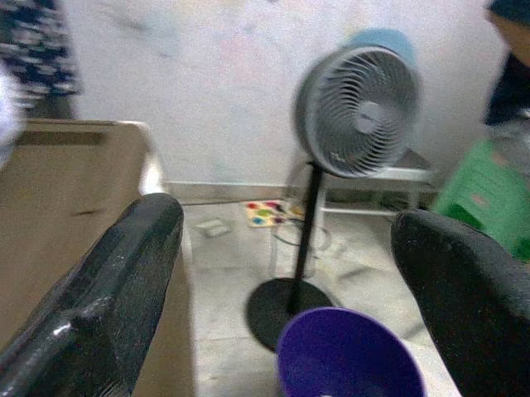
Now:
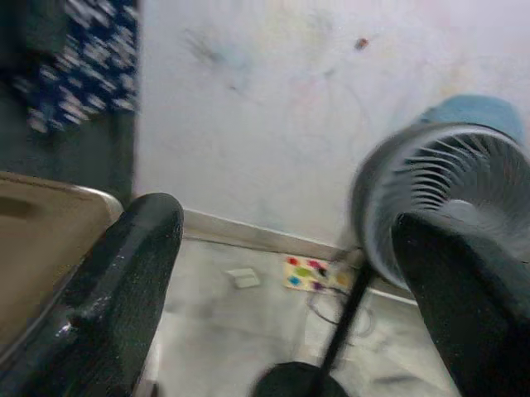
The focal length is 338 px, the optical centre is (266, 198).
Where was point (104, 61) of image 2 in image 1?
[37, 45]
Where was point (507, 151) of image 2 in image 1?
[392, 61]
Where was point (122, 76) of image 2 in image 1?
[58, 58]
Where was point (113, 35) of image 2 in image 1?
[39, 18]
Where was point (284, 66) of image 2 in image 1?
[207, 27]
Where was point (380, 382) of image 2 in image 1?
[344, 278]
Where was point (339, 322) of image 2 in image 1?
[303, 227]
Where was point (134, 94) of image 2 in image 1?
[74, 75]
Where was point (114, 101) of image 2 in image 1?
[56, 85]
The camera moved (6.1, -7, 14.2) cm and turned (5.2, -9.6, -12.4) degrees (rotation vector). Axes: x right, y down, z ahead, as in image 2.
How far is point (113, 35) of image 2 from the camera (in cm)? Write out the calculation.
In image 1: (39, 18)
Lens distortion: small
With the camera's turn undone = (39, 18) rotated by (-5.2, 9.6, 12.4) degrees = (155, 35)
Parallax in x = 155 - 113 = 42 px
Pixels from centre = 155 - 266 = -111 px
Depth = (focal length * move right - pixels from centre * move ahead) / parallax = (338 * 6.1 - (-111) * 14.2) / 42 = (2061.8 - (-1576.2)) / 42 = 3638 / 42 = 86.6 cm
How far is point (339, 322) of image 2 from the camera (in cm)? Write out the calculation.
In image 1: (303, 227)
Lens distortion: small
With the camera's turn undone = (303, 227) rotated by (-5.2, 9.6, 12.4) degrees = (351, 273)
Parallax in y = 273 - 322 = -49 px
Pixels from centre = 273 - 198 = 75 px
Depth = (focal length * move down - pixels from centre * move ahead) / parallax = (338 * (-7) - 75 * 14.2) / (-49) = (-2366 - 1065) / (-49) = -3431 / (-49) = 70.0 cm
